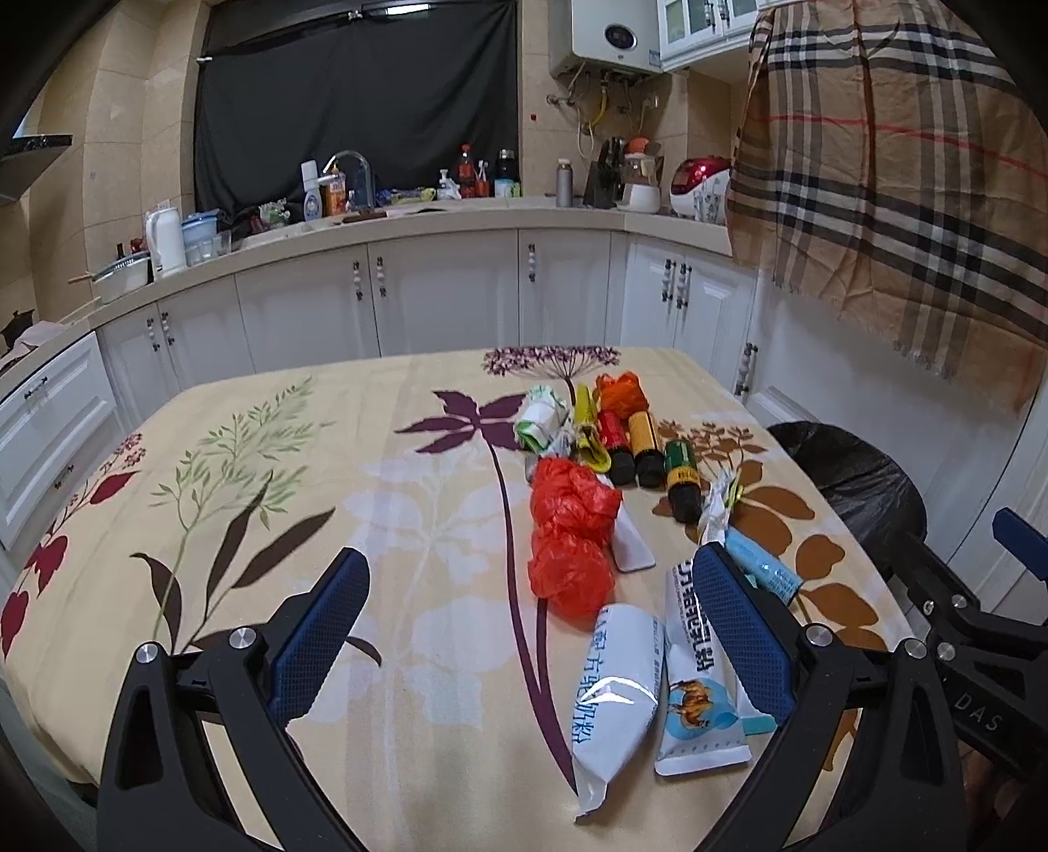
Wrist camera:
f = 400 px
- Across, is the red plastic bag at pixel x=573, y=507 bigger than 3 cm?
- yep
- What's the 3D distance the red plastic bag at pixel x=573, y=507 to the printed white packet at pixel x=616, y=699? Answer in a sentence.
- The red plastic bag at pixel x=573, y=507 and the printed white packet at pixel x=616, y=699 sit about 10.5 cm from each other.
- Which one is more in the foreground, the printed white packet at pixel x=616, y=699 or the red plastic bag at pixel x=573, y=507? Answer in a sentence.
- The nearer to the camera, of the printed white packet at pixel x=616, y=699 and the red plastic bag at pixel x=573, y=507, is the printed white packet.
